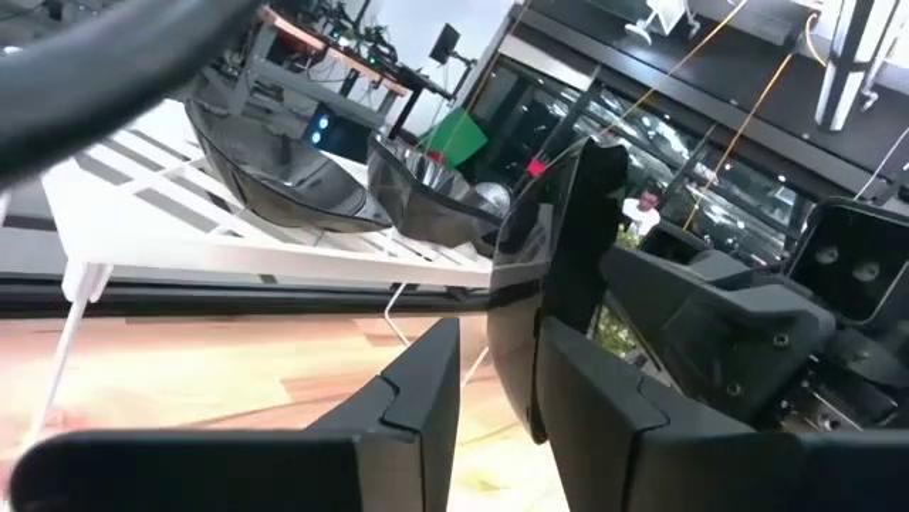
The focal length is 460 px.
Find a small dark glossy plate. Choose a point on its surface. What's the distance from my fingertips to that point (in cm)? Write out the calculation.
Where the fingertips would meet: at (500, 341), depth ≈ 11.0 cm
Small dark glossy plate: at (276, 191), depth ≈ 19.2 cm
Forward = object depth - fingertip depth = 19.2 - 11.0 = 8.2 cm
Right of the fingertips ≈ -8.6 cm
Down from the fingertips ≈ -4.8 cm
Distance = √(forward² + right² + down²) = √(8.2² + (-8.6)² + (-4.8)²) = 12.8 cm
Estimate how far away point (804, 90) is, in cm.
333.5
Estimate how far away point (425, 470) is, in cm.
6.1
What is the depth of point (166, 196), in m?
0.188
